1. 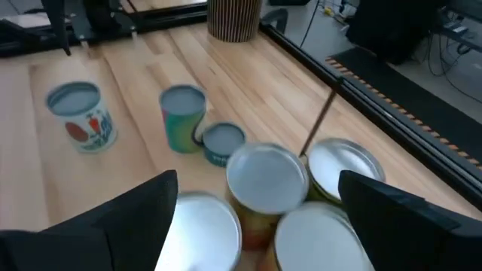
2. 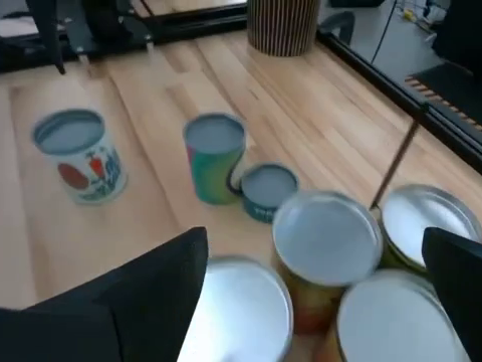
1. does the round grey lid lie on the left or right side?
Right.
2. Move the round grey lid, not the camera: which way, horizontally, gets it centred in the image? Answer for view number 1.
Left.
